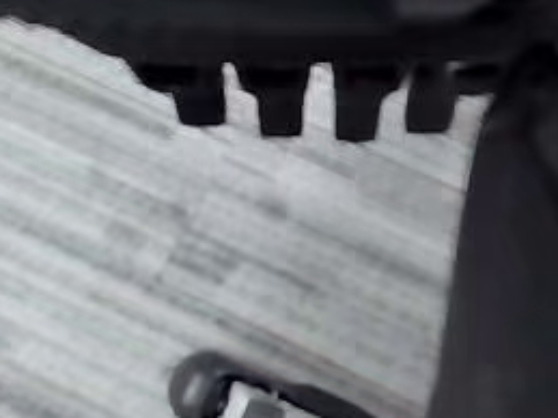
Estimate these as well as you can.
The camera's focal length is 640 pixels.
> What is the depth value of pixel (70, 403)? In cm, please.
Estimated at 51.6 cm.
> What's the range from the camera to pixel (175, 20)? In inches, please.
It's about 2.3 in away.
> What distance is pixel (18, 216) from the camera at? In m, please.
Depth: 0.540 m.
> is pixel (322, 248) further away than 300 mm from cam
Yes
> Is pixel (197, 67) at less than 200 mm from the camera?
Yes
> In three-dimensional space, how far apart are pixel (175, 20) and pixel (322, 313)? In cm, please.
About 48.6 cm.
